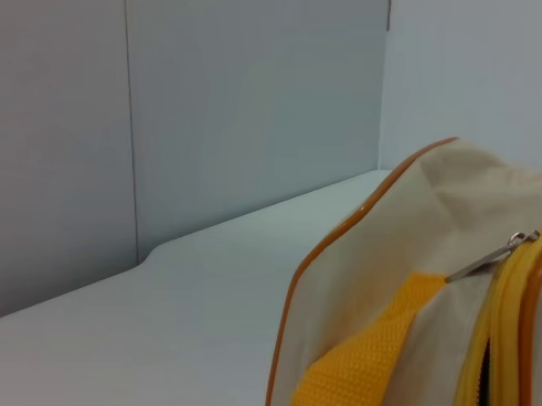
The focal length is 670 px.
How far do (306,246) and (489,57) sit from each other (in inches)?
14.12

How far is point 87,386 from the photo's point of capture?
0.342 metres

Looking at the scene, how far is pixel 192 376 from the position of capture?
0.352 m

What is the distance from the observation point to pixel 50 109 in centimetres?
46.8

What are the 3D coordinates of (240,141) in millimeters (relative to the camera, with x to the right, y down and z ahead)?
(-29, -58, 637)

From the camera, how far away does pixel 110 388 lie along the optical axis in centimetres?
34.0

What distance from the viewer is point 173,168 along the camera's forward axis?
0.572 m

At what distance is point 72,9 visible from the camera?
0.469 metres

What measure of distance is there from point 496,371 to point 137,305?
0.294 m

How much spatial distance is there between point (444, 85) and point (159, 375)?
0.564 m

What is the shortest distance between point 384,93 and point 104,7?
0.436m

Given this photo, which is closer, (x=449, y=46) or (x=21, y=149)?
(x=21, y=149)

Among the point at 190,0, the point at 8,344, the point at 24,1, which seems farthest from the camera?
the point at 190,0

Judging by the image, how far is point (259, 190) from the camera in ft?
2.207

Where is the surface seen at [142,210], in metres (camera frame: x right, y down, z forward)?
(-0.105, 0.006, 0.552)

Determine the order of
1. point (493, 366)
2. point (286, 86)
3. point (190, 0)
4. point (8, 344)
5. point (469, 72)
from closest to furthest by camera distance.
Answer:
1. point (493, 366)
2. point (8, 344)
3. point (190, 0)
4. point (286, 86)
5. point (469, 72)

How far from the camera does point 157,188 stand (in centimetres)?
56.1

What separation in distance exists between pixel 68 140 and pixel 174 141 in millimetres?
106

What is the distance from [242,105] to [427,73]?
0.923 ft

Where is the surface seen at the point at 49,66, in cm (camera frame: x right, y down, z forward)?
(-15.1, -9.3, 46.2)

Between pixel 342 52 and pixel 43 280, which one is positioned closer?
pixel 43 280

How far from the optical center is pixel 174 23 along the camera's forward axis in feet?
1.795

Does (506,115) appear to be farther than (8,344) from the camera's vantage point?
Yes
